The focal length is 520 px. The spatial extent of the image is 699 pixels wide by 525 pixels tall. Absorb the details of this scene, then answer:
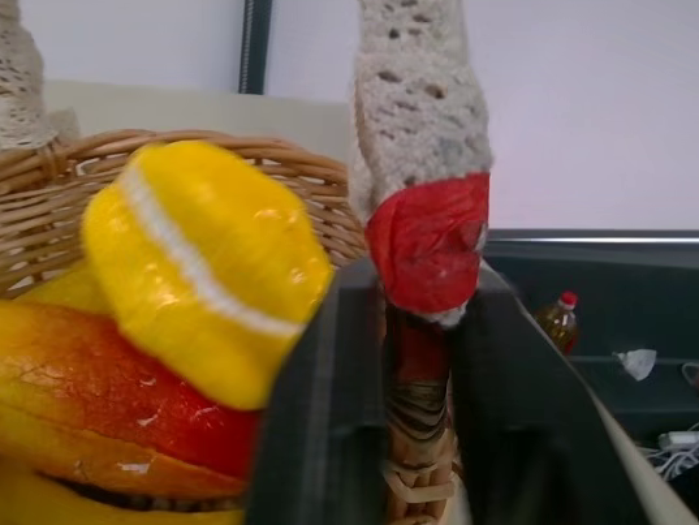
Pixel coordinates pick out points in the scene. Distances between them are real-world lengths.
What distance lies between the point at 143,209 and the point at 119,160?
0.276 ft

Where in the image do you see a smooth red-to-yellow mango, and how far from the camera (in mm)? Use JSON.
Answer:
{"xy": [73, 388], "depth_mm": 147}

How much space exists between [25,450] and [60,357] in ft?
0.085

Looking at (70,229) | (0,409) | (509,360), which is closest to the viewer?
(509,360)

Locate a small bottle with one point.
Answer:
[556,319]

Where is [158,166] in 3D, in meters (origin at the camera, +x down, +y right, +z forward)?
(-0.030, -0.059, 0.159)

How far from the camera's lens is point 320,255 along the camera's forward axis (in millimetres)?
166

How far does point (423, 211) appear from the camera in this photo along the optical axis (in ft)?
0.208

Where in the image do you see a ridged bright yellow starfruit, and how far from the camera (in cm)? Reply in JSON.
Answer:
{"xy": [202, 265], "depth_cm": 15.0}

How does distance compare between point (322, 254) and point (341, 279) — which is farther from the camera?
point (322, 254)

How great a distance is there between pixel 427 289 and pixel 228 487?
0.361 feet

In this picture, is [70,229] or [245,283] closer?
[245,283]

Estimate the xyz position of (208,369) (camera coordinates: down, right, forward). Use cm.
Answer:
(3.1, -4.1, 15.1)

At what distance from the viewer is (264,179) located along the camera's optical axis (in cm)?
17.4

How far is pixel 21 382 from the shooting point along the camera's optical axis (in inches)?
5.71

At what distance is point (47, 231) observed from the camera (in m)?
0.215

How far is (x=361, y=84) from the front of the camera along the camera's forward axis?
0.209 ft

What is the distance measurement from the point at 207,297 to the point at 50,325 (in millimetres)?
54

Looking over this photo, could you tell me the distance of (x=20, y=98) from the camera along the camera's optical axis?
7.56 inches

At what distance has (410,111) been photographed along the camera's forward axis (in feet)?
0.206
